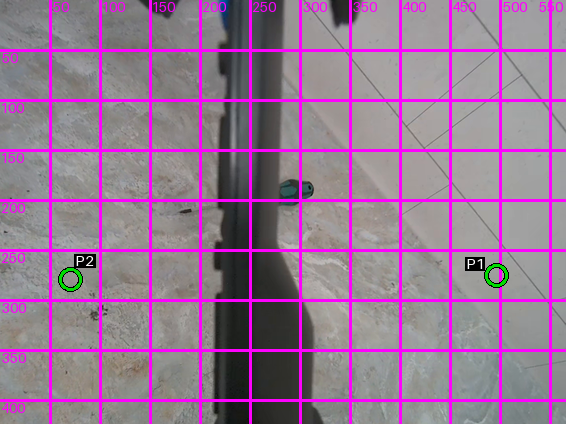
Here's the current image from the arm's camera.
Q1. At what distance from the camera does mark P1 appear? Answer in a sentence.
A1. Measured from the camera, mark P1 is 51.2 cm away.

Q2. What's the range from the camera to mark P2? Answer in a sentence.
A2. The distance between the camera and mark P2 comes out to 21.1 cm.

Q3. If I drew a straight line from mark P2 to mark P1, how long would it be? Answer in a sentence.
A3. The distance separating mark P2 and mark P1 is roughly 55.1 cm.

